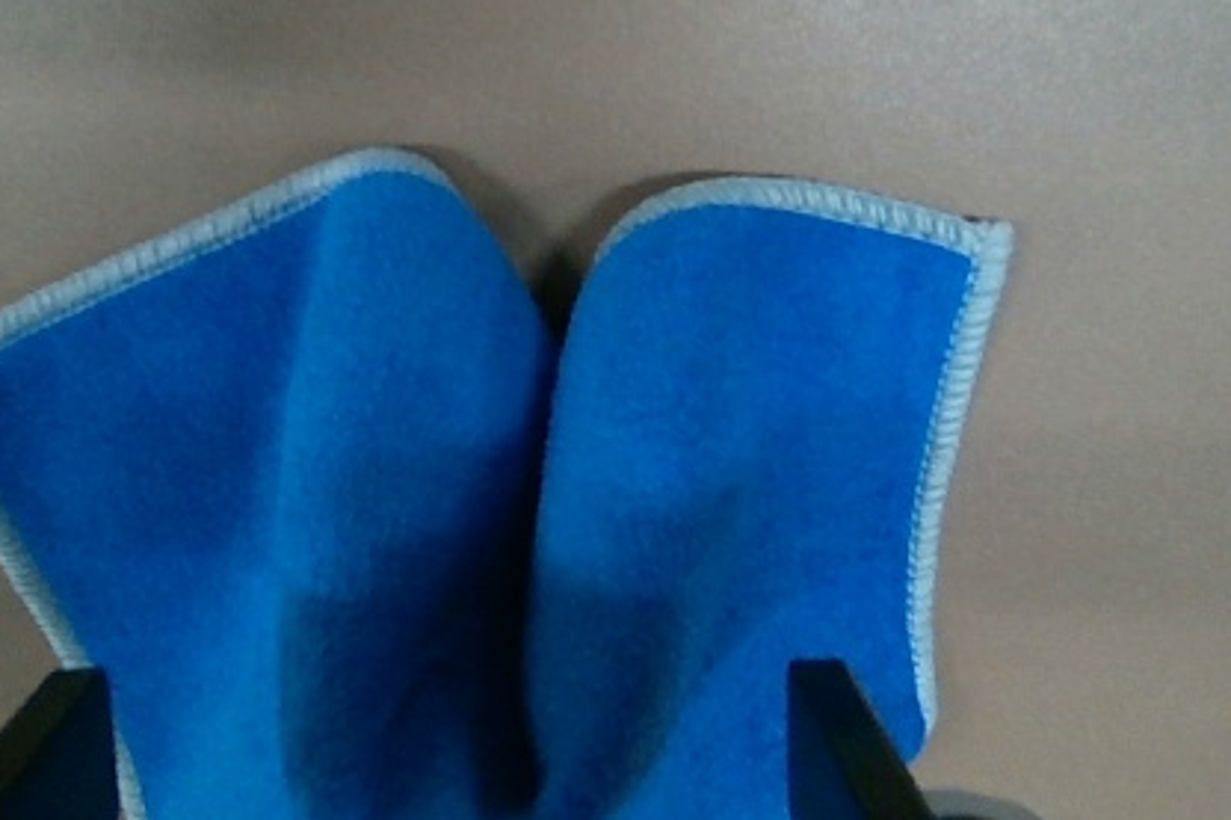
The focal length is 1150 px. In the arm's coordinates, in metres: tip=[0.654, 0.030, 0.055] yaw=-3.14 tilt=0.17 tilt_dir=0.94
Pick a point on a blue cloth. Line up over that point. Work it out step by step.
Blue cloth: pixel (442, 596)
Going straight down, the gripper lands at: (465, 637)
Offset right in the picture ≈ -0.004 m
Offset up in the picture ≈ 0.005 m
Picture right, in the arm's axes = (cos(yaw), sin(yaw)) = (cos(-3.14), sin(-3.14)) = (-1.000, -0.002)
Picture up, in the arm's axes = (-sin(yaw), cos(yaw)) = (0.002, -1.000)
Move = offset right × picture right + offset up × picture up = -0.004 × (-1.000, -0.002) + 0.005 × (0.002, -1.000) = (0.004, -0.005) m
Target = tip + move = (0.654, 0.030) + (0.004, -0.005) = (0.658, 0.025) m
Distance to move = √(0.004² + (-0.005)²) = 0.006 m
Lined up to begin with (within 0.02 m)? 0.006 < 0.02, so yes
